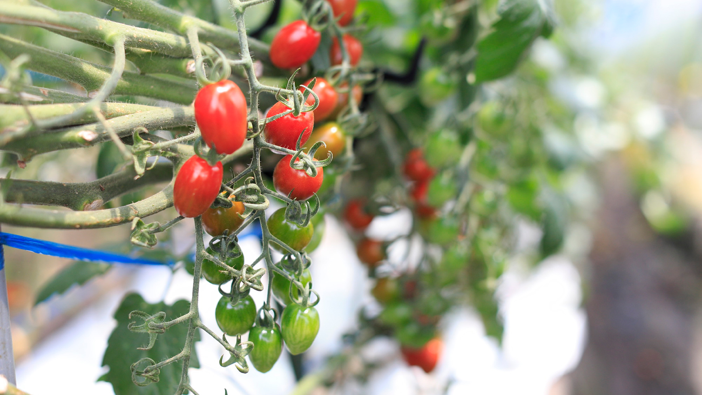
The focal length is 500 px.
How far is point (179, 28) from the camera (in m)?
0.315
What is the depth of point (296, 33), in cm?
35.3
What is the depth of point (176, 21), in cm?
31.4
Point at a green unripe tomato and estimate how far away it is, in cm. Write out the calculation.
Position in the image: (299, 327)
Opposite edges: (296, 354), (301, 306)
Size in the image = sqrt((301 - 296)^2 + (354 - 306)^2) = 48 px
Real size ≈ 2.9 cm
Distance = focal length * real size / size in the image = 500 * 2.9 / 48 = 30.2 cm
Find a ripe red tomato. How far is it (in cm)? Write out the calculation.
Position in the image: (222, 116)
Opposite edges: (217, 82), (227, 153)
Size in the image = sqrt((227 - 217)^2 + (153 - 82)^2) = 72 px
Real size ≈ 3.4 cm
Distance = focal length * real size / size in the image = 500 * 3.4 / 72 = 23.6 cm
